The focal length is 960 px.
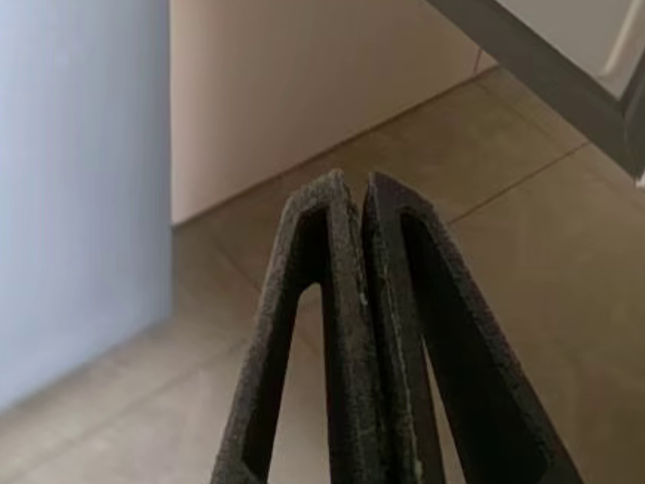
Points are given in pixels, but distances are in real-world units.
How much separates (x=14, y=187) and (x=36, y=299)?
0.177m

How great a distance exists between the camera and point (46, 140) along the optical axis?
0.904 meters

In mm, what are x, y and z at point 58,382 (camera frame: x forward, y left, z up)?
(1212, 342, -177)

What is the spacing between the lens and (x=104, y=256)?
1.077m

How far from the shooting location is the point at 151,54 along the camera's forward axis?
921 millimetres

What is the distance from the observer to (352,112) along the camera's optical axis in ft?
4.474

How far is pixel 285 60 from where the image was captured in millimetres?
1194

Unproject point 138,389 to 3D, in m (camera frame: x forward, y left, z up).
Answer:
(1.220, 0.240, -0.186)

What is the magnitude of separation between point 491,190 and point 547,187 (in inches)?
3.64

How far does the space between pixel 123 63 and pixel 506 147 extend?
2.676ft

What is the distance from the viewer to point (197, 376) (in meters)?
1.242

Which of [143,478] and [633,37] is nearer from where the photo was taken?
[633,37]

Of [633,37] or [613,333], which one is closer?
[633,37]

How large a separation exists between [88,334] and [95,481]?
176 millimetres

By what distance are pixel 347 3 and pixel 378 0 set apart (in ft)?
0.177

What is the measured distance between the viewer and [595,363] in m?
1.323

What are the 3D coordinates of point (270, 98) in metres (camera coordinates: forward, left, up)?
(1.228, 0.072, 0.186)

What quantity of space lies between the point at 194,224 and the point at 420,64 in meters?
0.400

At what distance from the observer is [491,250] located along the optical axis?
142.5 centimetres

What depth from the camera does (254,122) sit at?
124.2 cm
